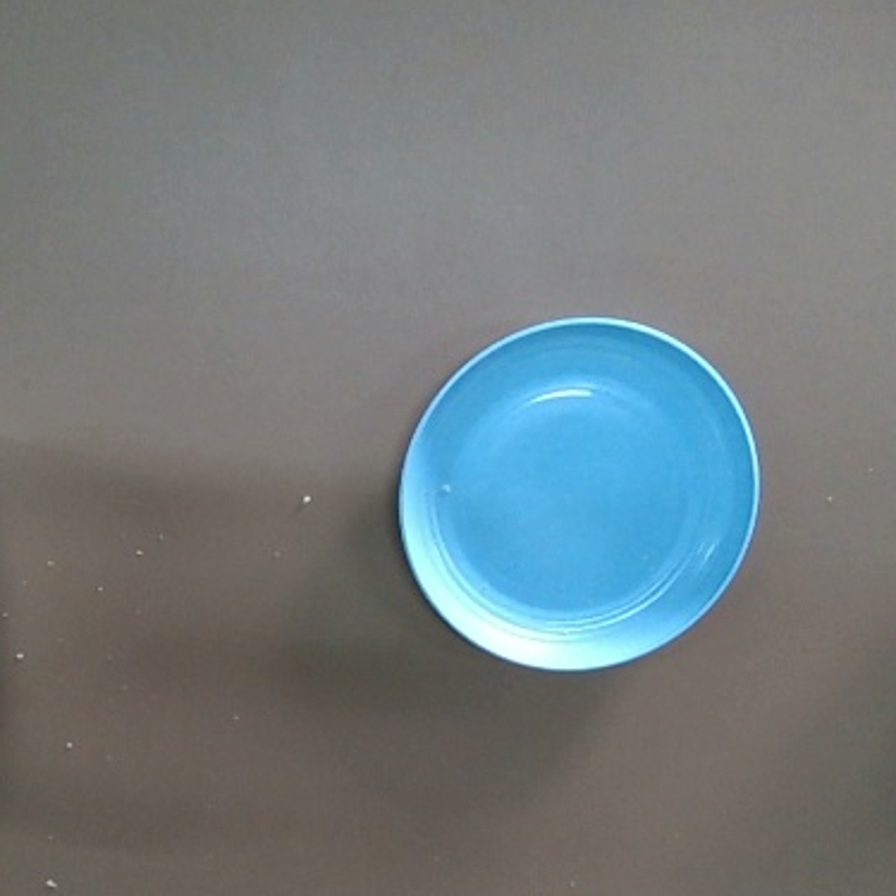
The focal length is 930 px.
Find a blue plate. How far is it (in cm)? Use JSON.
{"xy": [584, 476], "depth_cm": 52.6}
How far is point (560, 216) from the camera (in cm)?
49.7
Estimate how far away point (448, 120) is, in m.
0.485
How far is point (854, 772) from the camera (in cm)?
57.9
